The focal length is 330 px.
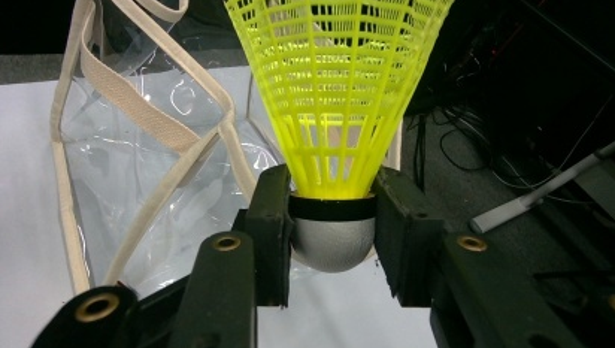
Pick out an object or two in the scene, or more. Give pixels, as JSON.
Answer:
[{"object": "clear tote bag", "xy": [138, 188]}, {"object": "yellow plastic shuttlecock", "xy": [339, 91]}]

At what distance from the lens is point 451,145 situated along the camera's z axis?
1588 mm

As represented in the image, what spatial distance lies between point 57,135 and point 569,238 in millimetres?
1818

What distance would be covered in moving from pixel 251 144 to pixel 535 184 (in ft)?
5.26

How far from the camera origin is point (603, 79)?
2.370 ft

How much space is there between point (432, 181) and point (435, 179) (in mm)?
20

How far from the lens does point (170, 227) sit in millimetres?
330

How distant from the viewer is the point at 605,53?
0.74 meters

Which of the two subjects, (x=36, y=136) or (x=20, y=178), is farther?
(x=36, y=136)

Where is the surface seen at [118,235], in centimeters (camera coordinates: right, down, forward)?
(-18.3, 5.9, 31.1)

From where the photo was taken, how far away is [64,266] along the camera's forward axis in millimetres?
283

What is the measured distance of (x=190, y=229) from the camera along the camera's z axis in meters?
0.34

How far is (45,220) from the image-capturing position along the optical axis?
0.30 m

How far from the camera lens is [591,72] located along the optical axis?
73.6 centimetres

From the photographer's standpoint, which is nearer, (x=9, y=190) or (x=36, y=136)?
(x=9, y=190)

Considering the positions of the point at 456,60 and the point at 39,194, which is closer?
the point at 39,194

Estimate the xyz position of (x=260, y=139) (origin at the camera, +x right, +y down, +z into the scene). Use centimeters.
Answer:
(-6.2, -4.6, 42.9)

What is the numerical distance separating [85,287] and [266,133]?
0.845 feet
